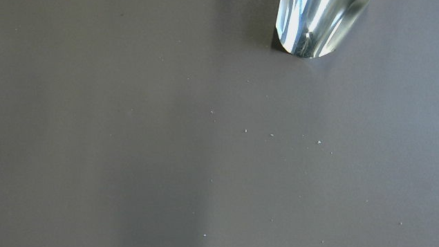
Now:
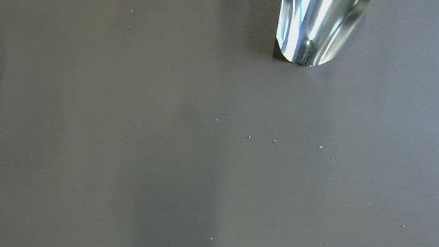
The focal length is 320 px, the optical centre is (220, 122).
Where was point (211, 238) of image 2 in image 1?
[204, 235]
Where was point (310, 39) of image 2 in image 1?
[309, 30]
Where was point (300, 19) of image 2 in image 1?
[300, 9]
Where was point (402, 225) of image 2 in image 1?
[399, 223]
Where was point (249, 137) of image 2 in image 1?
[245, 131]
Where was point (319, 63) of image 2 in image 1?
[320, 55]
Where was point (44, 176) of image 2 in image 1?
[29, 169]
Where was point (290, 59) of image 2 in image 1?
[290, 50]
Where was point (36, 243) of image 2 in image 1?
[21, 239]
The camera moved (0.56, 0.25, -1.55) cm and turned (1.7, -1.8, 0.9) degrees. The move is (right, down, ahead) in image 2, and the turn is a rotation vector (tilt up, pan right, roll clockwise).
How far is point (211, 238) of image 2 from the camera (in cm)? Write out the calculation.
In image 1: (204, 235)
Lens distortion: small
Corrected for the turn = (204, 235) rotated by (-1.7, 1.8, -0.9) degrees = (216, 246)
Parallax in y = 246 - 238 = 8 px, too small to triangulate
Estimated depth ≈ 36.0 cm
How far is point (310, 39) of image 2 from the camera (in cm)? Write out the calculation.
In image 1: (309, 30)
Lens distortion: small
Corrected for the turn = (309, 30) rotated by (-1.7, 1.8, -0.9) degrees = (318, 38)
Parallax in x = 318 - 310 = 8 px, too small to triangulate
Estimated depth ≈ 35.9 cm
